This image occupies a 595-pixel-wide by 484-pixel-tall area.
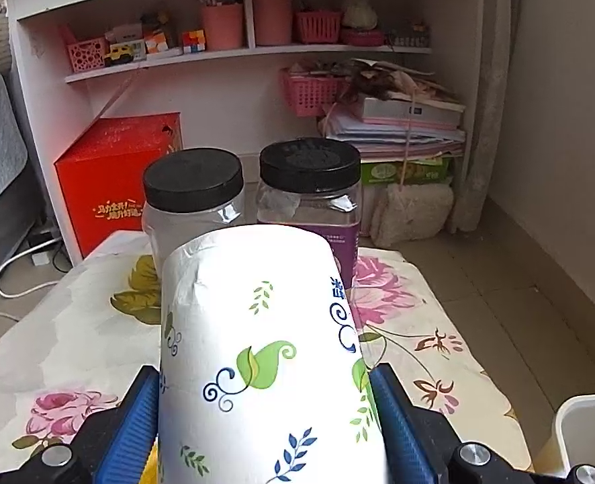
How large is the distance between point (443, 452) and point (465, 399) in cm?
30.8

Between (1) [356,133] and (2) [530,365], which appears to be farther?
(1) [356,133]

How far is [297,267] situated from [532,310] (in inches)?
35.28

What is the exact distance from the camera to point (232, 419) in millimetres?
84

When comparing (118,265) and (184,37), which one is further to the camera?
(184,37)

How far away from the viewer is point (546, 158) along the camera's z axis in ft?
2.68

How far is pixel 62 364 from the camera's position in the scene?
383 millimetres

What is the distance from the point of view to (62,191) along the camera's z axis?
0.85 m

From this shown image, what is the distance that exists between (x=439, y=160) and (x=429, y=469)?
37.45 inches

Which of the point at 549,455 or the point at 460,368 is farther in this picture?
the point at 460,368

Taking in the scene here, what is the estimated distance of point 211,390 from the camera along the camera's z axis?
89 millimetres

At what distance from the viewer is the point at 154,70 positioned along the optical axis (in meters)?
1.10

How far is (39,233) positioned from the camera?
103.8cm

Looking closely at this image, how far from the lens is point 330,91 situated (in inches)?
41.30

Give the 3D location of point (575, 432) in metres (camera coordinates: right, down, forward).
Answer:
(0.300, 0.192, 0.330)

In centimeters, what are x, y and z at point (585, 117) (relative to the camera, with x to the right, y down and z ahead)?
(59.5, -26.5, 67.3)

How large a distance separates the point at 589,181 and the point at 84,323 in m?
0.92
